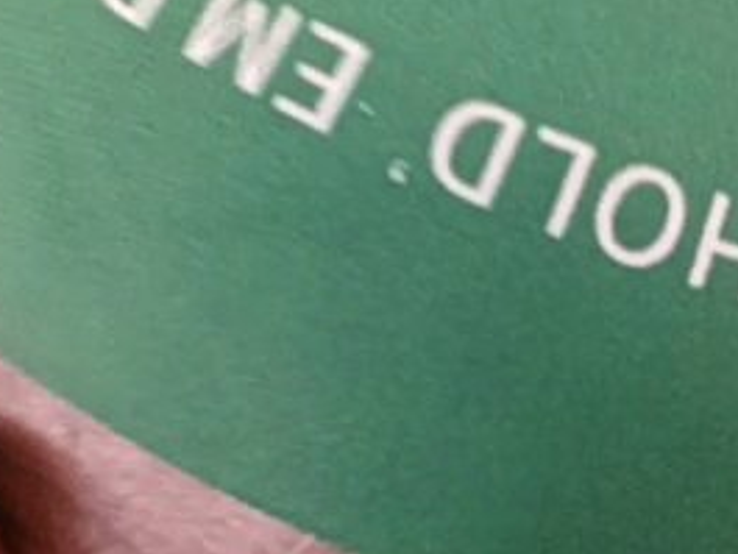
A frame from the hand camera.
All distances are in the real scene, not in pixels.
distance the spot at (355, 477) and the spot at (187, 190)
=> ~3.7 cm
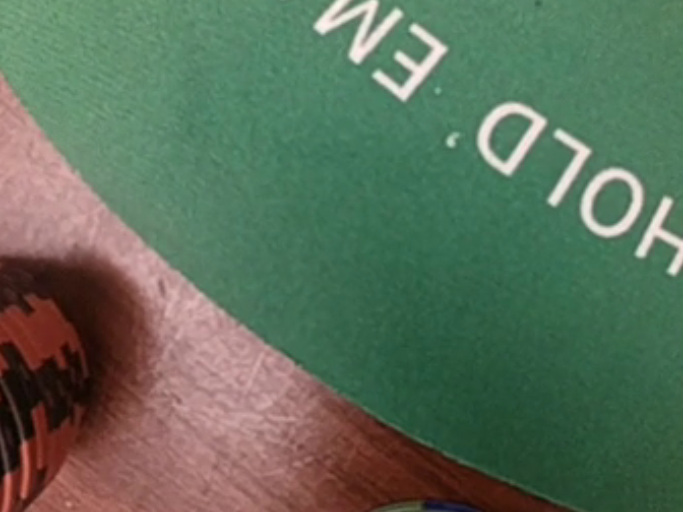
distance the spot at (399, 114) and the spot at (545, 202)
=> ~2.5 cm
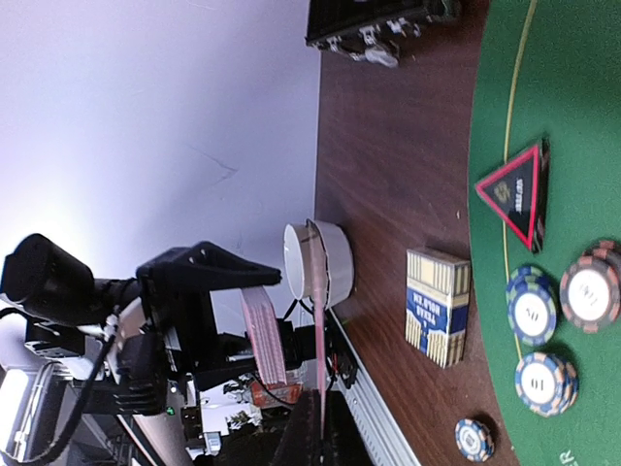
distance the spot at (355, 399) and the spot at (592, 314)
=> ~43.9 cm
